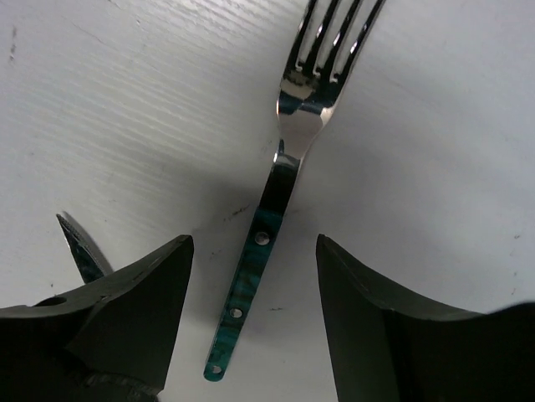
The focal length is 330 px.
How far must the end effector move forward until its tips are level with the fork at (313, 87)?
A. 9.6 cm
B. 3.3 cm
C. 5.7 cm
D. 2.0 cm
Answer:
B. 3.3 cm
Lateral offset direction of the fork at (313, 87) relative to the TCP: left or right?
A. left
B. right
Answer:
B. right
